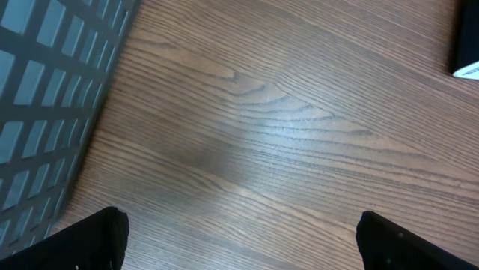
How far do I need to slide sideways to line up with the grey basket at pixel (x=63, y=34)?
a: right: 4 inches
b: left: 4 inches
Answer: b: left: 4 inches
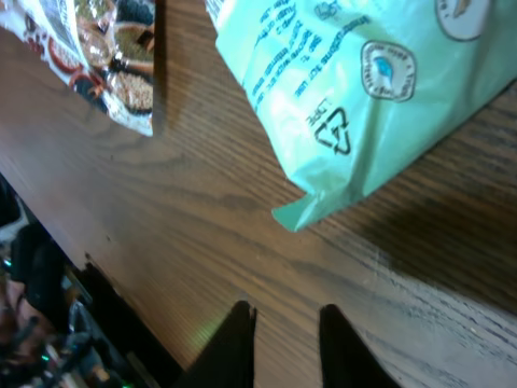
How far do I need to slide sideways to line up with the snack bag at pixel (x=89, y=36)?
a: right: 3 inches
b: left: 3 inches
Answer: b: left: 3 inches
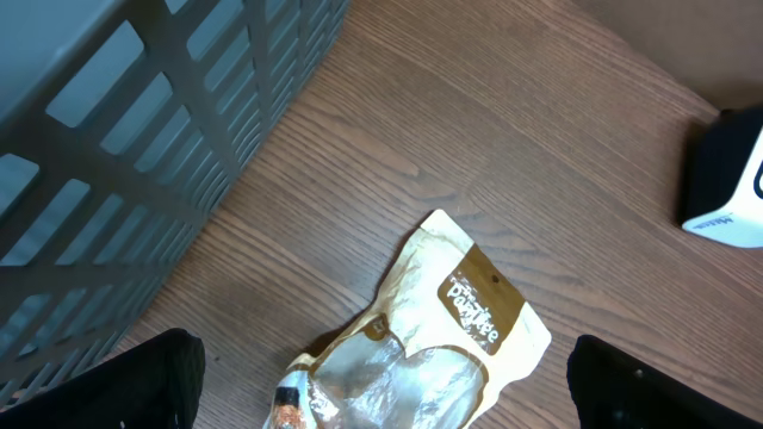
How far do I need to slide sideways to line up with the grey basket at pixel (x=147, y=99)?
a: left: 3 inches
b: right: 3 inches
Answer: a: left: 3 inches
